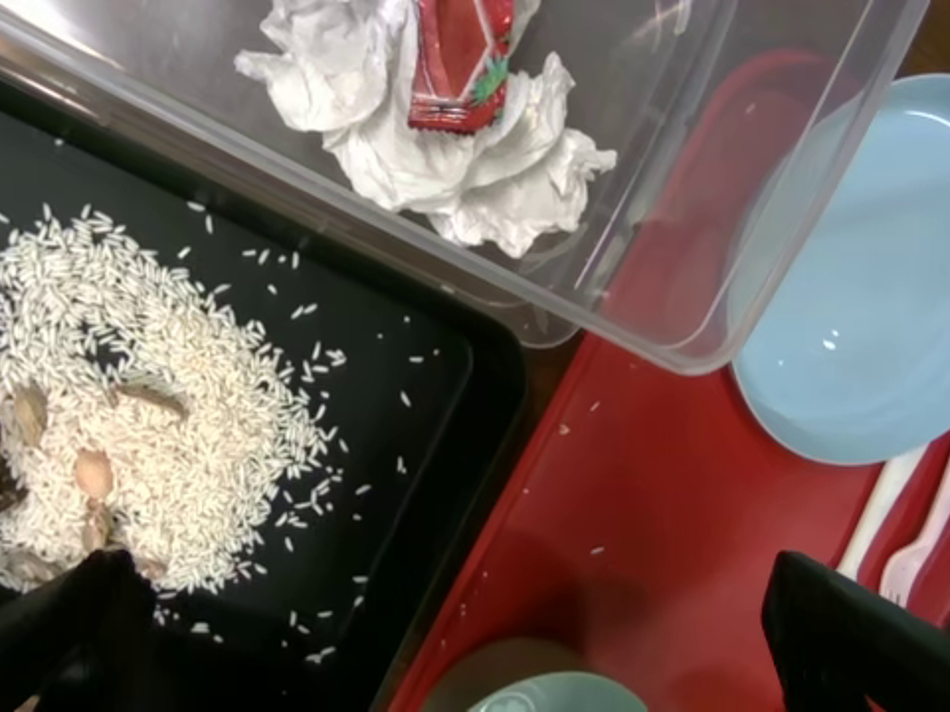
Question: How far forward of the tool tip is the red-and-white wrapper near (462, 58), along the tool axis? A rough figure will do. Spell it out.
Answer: one hundred sixty-one millimetres

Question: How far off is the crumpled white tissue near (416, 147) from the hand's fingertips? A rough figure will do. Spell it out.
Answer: one hundred sixty-two millimetres

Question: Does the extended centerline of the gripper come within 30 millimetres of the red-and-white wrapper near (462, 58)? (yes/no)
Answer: no

